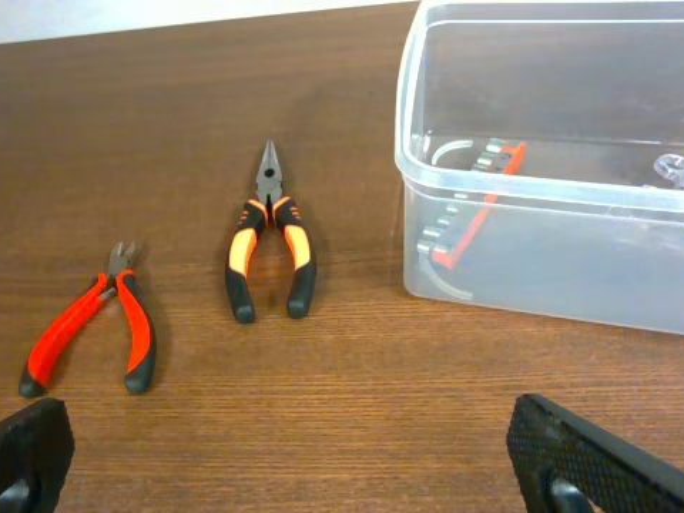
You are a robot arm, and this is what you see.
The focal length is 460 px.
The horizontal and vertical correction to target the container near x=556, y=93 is 0.182 m right and 0.035 m up.
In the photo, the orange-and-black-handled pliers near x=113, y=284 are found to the left of the gripper.
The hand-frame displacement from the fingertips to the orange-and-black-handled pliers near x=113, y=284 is 0.112 m left, 0.069 m down and 0.179 m forward.
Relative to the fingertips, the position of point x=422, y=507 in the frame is lower.
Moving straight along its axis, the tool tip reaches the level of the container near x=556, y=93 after 0.265 m.
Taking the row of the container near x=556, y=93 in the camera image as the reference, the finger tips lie below it.
